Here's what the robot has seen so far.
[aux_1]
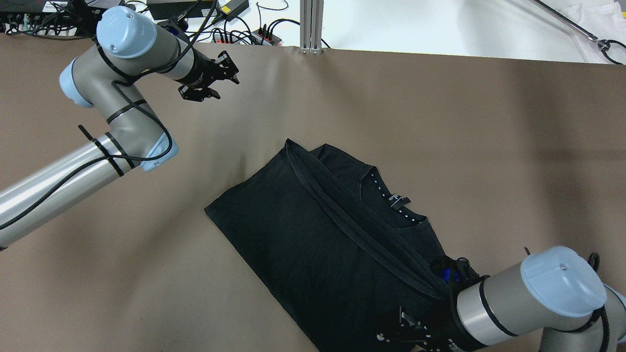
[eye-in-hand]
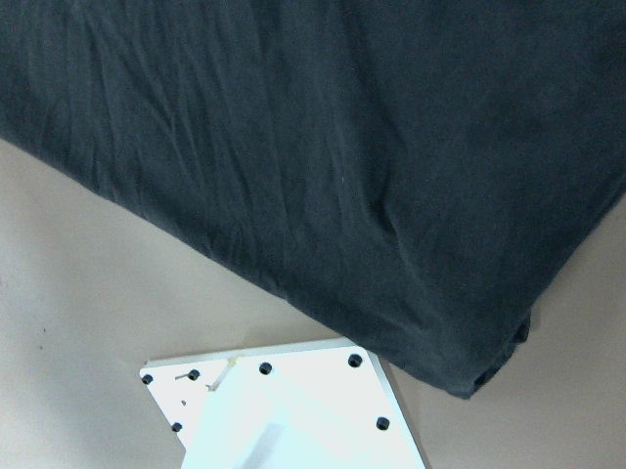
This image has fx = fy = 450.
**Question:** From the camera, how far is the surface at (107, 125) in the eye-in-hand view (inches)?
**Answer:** It's about 13.3 in away.

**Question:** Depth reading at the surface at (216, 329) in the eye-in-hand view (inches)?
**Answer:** About 14.9 in.

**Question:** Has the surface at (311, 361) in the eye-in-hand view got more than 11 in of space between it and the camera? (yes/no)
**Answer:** yes

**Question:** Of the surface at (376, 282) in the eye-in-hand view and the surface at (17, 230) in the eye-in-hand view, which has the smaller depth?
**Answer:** Should be the surface at (376, 282) in the eye-in-hand view.

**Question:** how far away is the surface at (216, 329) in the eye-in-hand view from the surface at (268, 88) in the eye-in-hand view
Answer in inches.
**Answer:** 8.0 in or so.

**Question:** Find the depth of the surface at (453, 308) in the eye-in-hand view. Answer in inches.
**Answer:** 11.1 in or so.

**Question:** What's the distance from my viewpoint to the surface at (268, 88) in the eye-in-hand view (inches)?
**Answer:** That's 10.9 in.

